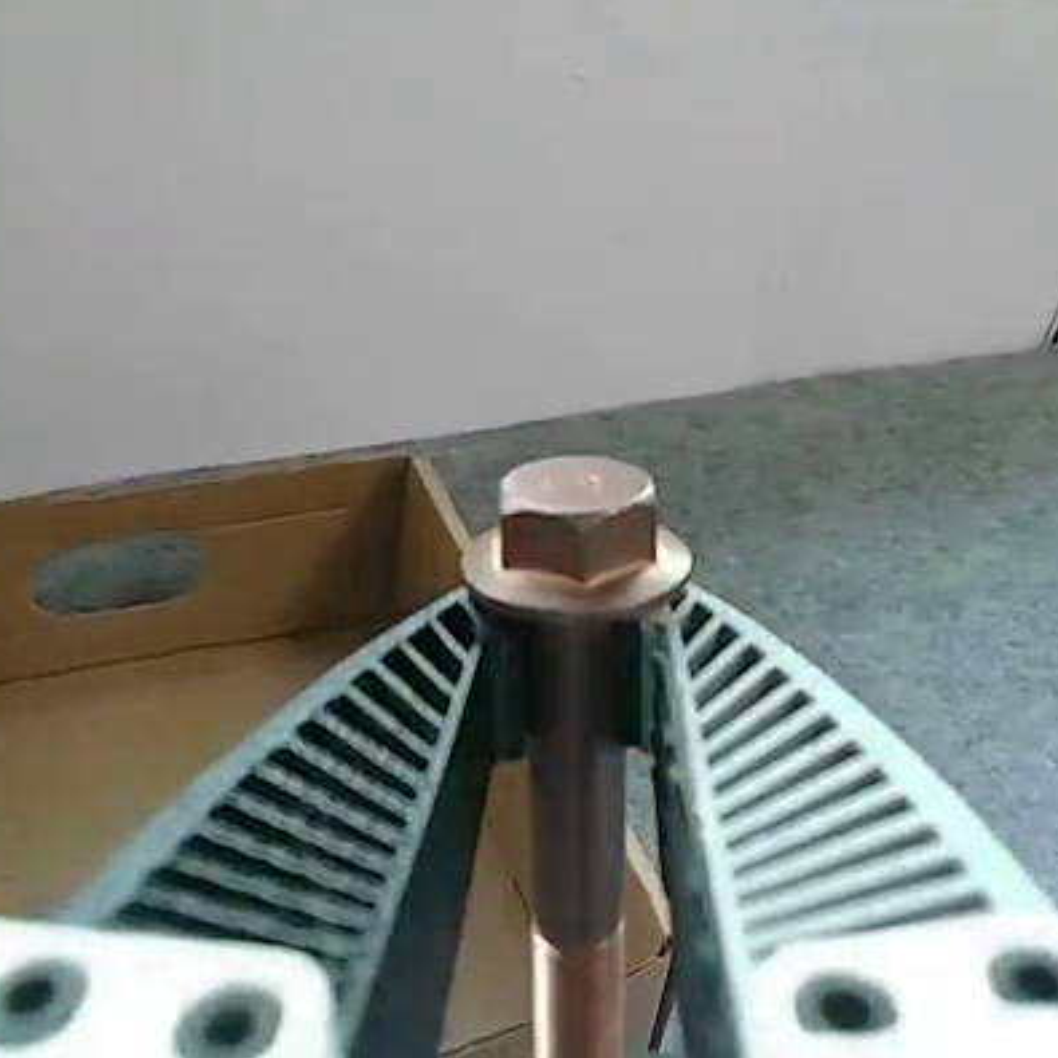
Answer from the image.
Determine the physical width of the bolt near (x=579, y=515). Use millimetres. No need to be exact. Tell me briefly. Probably around 14 mm.
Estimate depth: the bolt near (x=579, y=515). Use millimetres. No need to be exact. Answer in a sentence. I'd estimate 108 mm.
